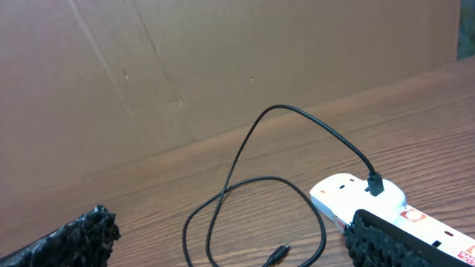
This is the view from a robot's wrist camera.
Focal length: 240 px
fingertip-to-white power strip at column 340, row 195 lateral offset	5 in right
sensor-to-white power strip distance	11 in
